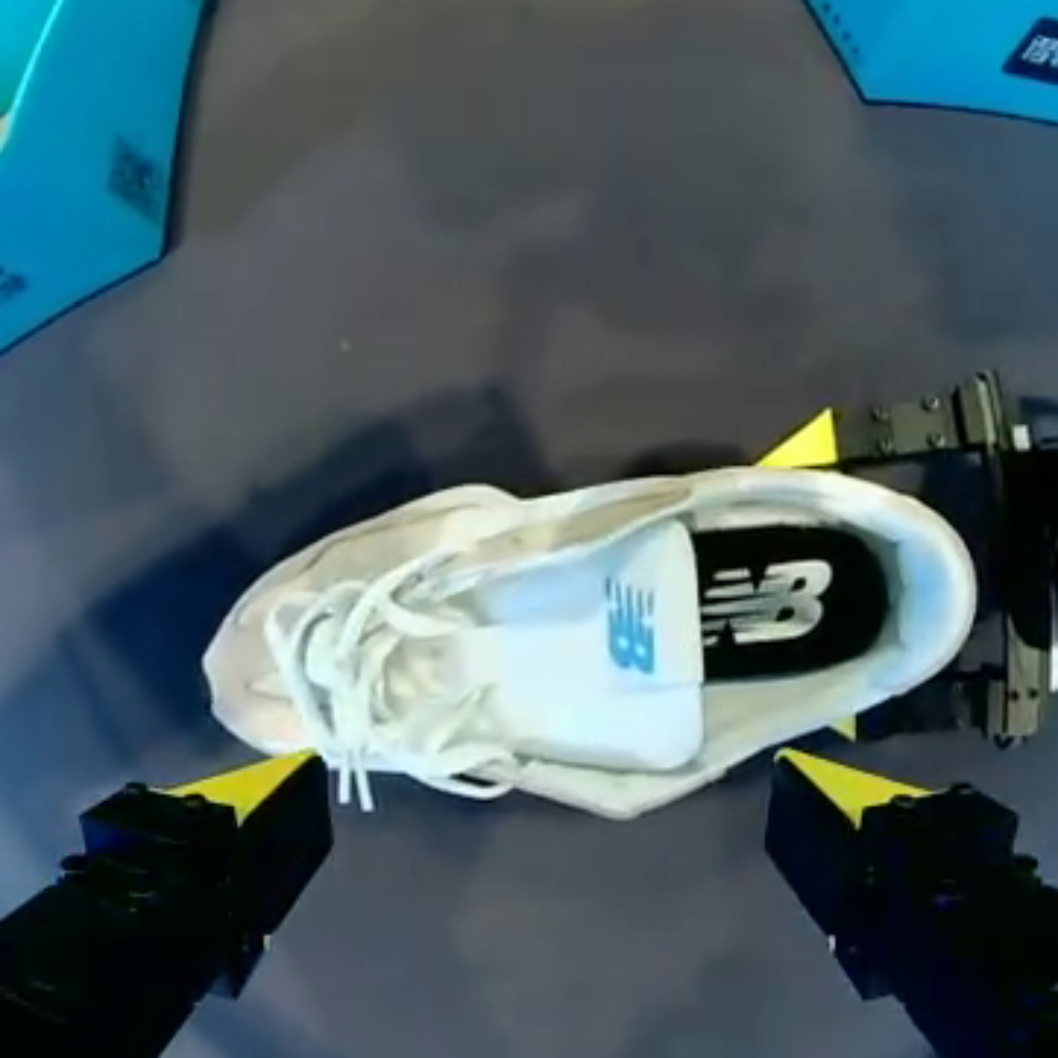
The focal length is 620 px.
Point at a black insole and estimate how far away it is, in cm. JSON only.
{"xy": [795, 599], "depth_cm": 21.7}
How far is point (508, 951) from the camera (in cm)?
26.8
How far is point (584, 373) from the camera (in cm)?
26.5
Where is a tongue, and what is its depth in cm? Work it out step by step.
Pixel: (587, 652)
Edge pixels: (576, 560), (588, 762)
Size in pixels = sqrt((588 - 576)**2 + (762 - 560)**2) = 202 px
Actual size ~ 5.5 cm
Distance from the camera = focal length * actual size / size in pixels = 620 * 5.5 / 202 = 16.9 cm
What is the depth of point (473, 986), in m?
0.27
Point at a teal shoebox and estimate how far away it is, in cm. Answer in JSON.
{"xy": [60, 227], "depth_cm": 22.0}
